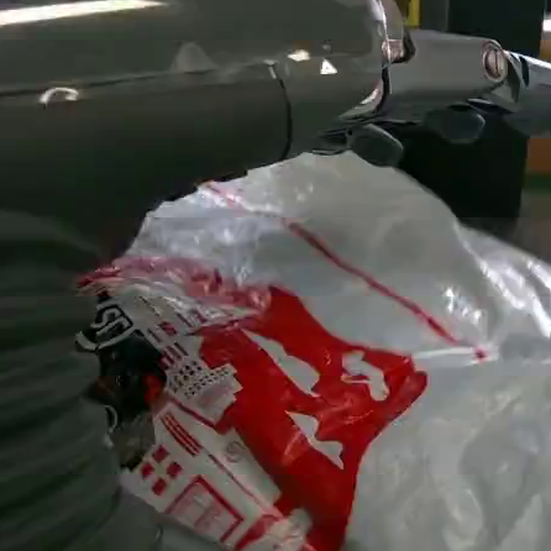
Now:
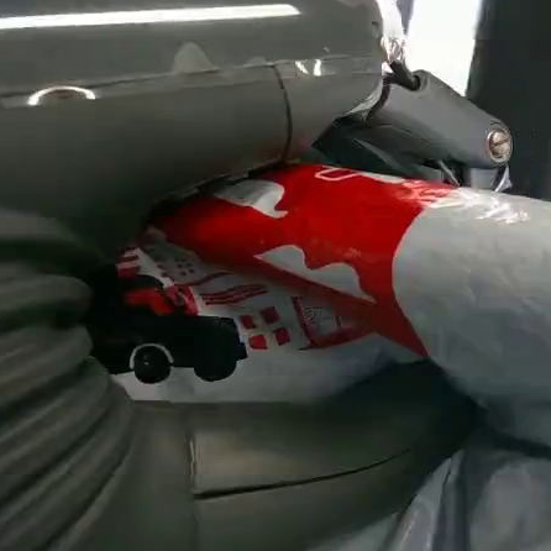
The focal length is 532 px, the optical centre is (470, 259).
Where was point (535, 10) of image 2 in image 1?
out of view
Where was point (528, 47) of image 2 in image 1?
out of view
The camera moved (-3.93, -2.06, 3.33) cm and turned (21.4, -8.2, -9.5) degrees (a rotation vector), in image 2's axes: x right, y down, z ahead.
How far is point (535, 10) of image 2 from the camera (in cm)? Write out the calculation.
Same point in image 1: out of view, so can't triangulate
Depth by eye: about 21.7 cm
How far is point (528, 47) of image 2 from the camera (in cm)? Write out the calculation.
Same point in image 1: out of view, so can't triangulate
Depth by eye: about 21.9 cm
